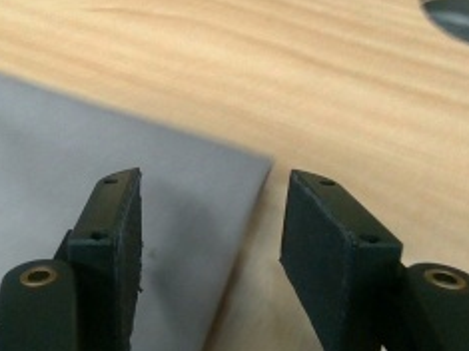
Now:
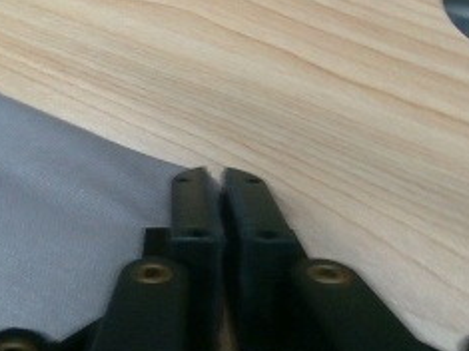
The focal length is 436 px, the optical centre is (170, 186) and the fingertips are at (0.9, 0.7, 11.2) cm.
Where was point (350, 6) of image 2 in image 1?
[341, 12]
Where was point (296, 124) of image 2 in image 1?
[299, 105]
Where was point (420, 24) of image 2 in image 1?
[401, 23]
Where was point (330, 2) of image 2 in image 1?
[323, 9]
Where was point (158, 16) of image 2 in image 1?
[178, 27]
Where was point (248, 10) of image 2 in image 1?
[254, 19]
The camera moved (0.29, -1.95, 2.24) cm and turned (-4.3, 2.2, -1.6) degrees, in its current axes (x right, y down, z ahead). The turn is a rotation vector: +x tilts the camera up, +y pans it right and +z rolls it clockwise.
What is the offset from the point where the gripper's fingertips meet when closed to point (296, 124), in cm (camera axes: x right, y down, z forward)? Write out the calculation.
Same point in image 1: (299, 105)
Lens distortion: small
With the camera's turn undone = (299, 105) rotated by (4.3, -2.2, 1.6) degrees = (286, 75)
Shift in y = 75 - 124 = -49 px
Pixels from centre = 75 - 186 = -111 px
Depth = (focal length * move down - pixels from centre * move ahead) / shift = (436 * (-1.95) - (-111) * 2.24) / (-49) = (-850.2 - (-248.64)) / (-49) = -601.56 / (-49) = 12.3 cm
Right of the camera = (x - centre x) * depth / focal length = (296 - 170) * 12.3 / 436 = 3.6 cm
Down from the camera = (y - centre y) * depth / focal length = (124 - 186) * 12.3 / 436 = -1.7 cm
Offset = (right, down, depth) - fingertips = (3.6, -1.7, 12.3) - (0.9, 0.7, 11.2) = (2.7, -2.4, 1.1) cm
Between the fingers? no
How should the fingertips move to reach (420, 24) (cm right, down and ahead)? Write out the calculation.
Same point in image 1: (401, 23)
Lens distortion: small
With the camera's turn undone = (401, 23) rotated by (4.3, -2.2, 1.6) degrees = (392, -5)
Shift in y = -5 - 24 = -29 px
Pixels from centre = -5 - 186 = -191 px
Depth = (focal length * move down - pixels from centre * move ahead) / shift = (436 * (-1.95) - (-191) * 2.24) / (-29) = (-850.2 - (-427.84)) / (-29) = -422.36 / (-29) = 14.6 cm
Right of the camera = (x - centre x) * depth / focal length = (420 - 170) * 14.6 / 436 = 8.4 cm
Down from the camera = (y - centre y) * depth / focal length = (24 - 186) * 14.6 / 436 = -5.4 cm
Offset = (right, down, depth) - fingertips = (8.4, -5.4, 14.6) - (0.9, 0.7, 11.2) = (7.5, -6.1, 3.4) cm
Between the fingers? no
